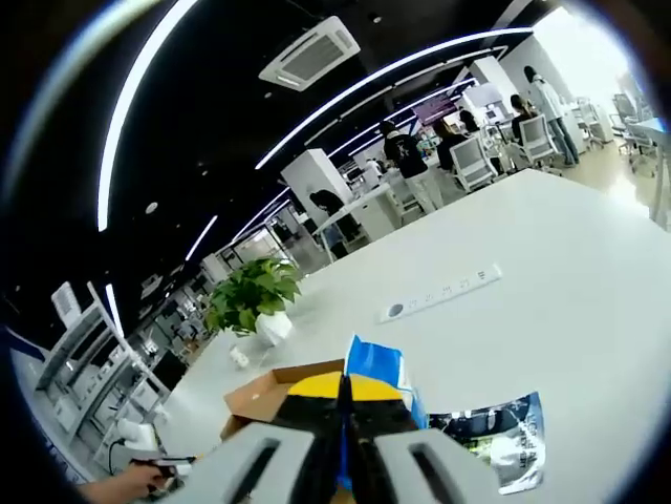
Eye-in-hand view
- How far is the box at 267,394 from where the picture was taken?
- 1.4ft
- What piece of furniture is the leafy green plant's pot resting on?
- The plant's pot is resting on the white table.
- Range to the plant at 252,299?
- 2.2ft
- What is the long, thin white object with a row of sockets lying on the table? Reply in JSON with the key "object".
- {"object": "power strip"}
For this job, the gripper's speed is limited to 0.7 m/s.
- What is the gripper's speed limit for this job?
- 0.7 m/s
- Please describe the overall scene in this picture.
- This is a wide-angle, tilted view of an open office with a dark ceiling and long strip lights. A large white table in front holds several items, including a plant, an open cardboard box and some packaging, with the gripper at the bottom of the view. People are sitting and standing around desks and chairs in the background.
